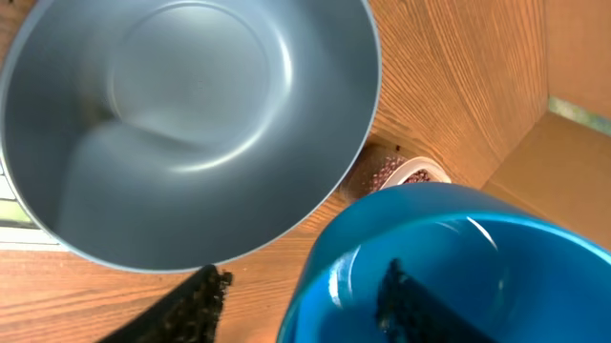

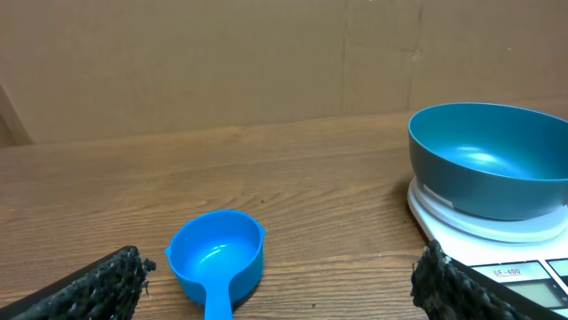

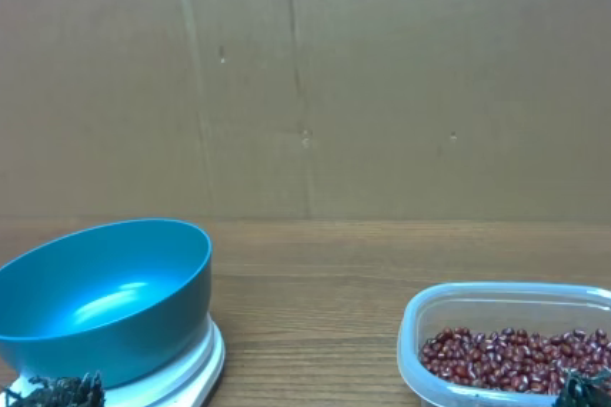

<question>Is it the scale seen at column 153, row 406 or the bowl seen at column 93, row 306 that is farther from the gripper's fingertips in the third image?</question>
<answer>The bowl</answer>
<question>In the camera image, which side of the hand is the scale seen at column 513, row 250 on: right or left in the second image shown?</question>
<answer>Right</answer>
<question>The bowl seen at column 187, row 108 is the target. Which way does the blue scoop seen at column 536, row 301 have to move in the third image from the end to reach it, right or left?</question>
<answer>Left</answer>
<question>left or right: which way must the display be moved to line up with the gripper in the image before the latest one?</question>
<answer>Left</answer>
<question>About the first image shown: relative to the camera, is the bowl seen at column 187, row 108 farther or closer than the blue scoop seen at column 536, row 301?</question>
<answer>Farther</answer>
